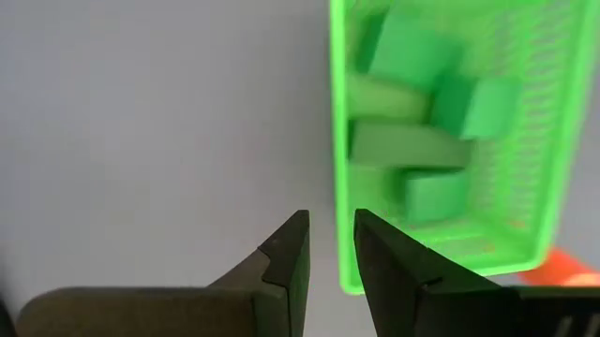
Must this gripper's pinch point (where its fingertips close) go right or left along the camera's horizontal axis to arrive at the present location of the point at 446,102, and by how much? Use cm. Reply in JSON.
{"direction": "right", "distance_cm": 6.8}

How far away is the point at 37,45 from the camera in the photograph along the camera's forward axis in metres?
0.150

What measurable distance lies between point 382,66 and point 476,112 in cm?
5.2

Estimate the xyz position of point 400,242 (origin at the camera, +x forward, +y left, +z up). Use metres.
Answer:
(0.075, -0.024, -0.018)

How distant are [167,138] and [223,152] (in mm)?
33

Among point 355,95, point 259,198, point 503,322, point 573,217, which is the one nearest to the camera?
point 503,322

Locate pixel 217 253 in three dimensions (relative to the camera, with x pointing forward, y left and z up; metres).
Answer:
(0.214, 0.060, -0.058)

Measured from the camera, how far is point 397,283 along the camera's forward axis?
0.065 meters

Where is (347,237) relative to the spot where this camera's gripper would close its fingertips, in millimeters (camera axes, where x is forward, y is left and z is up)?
(34, -11, -12)

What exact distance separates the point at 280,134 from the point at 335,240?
9.1 cm

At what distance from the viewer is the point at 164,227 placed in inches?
7.87

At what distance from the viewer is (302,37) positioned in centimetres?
16.8

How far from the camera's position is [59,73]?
0.513 feet

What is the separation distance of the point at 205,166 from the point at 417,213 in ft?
0.428

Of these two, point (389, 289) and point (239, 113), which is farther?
point (239, 113)

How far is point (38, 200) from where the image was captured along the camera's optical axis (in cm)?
18.1

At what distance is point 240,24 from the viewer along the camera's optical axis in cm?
16.0

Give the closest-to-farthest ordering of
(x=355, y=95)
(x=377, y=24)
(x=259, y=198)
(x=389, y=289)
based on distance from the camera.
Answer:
(x=389, y=289) < (x=377, y=24) < (x=355, y=95) < (x=259, y=198)

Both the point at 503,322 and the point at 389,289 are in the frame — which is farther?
the point at 389,289

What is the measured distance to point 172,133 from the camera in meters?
0.177

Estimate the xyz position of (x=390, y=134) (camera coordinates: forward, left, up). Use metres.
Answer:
(0.169, -0.049, 0.021)

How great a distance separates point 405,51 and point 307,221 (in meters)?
0.113

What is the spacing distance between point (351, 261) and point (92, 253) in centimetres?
17.3

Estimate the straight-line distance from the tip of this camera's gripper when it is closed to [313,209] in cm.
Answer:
10.2

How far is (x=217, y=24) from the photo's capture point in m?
0.159

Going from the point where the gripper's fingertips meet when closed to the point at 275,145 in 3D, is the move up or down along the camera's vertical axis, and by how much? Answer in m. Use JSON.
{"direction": "up", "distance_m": 0.035}
